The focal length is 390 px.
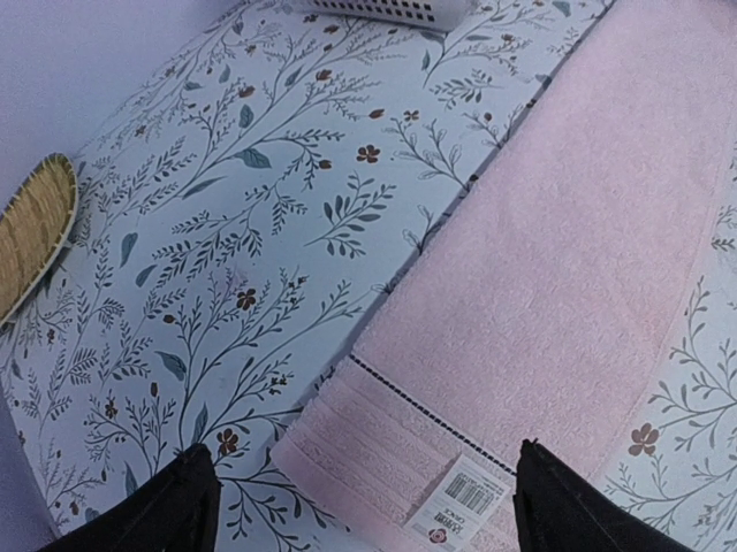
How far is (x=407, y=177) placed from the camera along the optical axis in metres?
0.251

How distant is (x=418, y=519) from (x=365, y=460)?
0.043m

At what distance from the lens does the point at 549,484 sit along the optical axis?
7.2 cm

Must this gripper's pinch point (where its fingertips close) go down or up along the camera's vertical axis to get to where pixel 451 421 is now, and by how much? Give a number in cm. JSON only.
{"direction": "down", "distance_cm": 2.7}

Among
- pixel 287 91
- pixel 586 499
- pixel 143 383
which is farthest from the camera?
pixel 287 91

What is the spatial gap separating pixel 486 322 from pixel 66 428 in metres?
0.324

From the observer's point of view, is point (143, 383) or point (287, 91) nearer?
point (143, 383)

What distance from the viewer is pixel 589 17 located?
28.2 centimetres

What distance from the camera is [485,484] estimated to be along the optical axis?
17.1 cm

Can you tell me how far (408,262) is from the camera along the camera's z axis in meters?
0.229

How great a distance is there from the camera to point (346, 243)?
24.3 cm

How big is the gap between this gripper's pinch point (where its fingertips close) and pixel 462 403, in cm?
11.2

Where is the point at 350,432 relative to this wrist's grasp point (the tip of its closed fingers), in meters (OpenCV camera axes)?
(-0.007, 0.029, 0.090)

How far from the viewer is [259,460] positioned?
202 millimetres

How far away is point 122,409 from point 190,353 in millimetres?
74

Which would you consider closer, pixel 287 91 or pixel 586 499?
pixel 586 499

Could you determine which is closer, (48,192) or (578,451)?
(578,451)

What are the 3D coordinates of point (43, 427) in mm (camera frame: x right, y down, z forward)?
(-278, 136, 242)

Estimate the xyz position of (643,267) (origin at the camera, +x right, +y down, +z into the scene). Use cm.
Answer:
(15.9, -0.2, 18.7)

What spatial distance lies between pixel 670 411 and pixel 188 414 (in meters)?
0.288

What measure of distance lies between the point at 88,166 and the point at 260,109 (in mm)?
221

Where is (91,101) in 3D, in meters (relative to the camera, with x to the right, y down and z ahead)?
(-0.315, -0.194, 0.348)

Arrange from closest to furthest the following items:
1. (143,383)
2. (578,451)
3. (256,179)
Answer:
(578,451), (143,383), (256,179)

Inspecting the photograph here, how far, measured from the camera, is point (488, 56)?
0.281 metres

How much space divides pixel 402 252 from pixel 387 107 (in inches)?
4.78

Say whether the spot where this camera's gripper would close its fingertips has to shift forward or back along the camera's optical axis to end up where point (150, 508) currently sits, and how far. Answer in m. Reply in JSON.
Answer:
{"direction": "back", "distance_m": 0.034}

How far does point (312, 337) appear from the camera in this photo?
0.736 feet
